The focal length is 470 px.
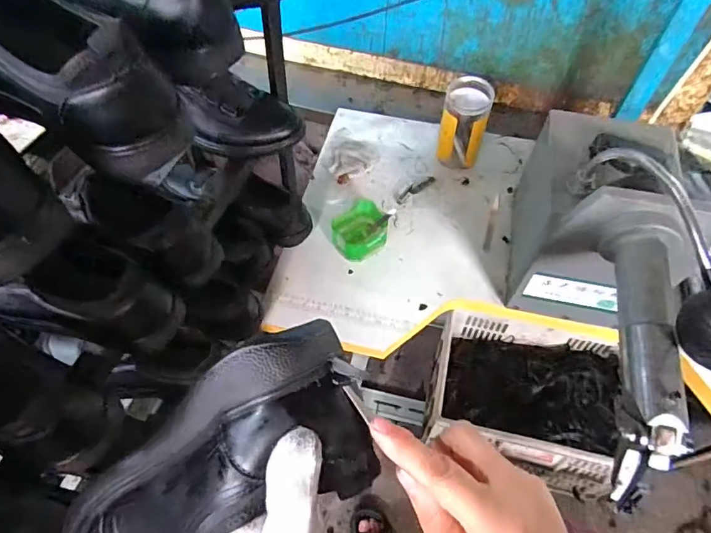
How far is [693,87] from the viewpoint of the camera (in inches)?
40.14

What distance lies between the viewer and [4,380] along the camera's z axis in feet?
1.293

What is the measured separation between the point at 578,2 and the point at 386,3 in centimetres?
39.9

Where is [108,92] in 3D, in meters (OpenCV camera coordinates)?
(-0.155, -0.109, 0.297)

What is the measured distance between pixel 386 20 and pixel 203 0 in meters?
0.829

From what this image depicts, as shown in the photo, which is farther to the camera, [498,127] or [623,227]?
[498,127]

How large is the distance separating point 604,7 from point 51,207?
1.053m

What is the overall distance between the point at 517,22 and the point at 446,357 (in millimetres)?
804

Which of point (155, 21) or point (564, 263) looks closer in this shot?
point (155, 21)

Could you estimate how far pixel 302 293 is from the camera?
843 mm

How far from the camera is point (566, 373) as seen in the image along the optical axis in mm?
1329

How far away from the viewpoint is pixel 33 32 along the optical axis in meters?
0.320

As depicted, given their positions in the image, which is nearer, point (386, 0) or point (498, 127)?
point (386, 0)

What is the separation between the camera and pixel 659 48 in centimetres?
82.7

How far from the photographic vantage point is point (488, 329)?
4.713 ft

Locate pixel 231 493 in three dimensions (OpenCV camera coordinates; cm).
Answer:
(-6.5, 11.9, 24.8)

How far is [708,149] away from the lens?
1.089 m

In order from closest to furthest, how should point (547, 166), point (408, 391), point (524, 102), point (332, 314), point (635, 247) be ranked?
point (635, 247) → point (547, 166) → point (332, 314) → point (524, 102) → point (408, 391)

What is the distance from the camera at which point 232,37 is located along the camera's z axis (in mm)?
408

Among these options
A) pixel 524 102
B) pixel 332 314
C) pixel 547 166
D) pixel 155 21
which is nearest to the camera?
pixel 155 21

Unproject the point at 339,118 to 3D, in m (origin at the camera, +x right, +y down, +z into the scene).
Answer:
(-0.037, -0.337, 1.075)

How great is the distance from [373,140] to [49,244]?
0.825 m

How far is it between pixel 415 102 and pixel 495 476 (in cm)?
108.5
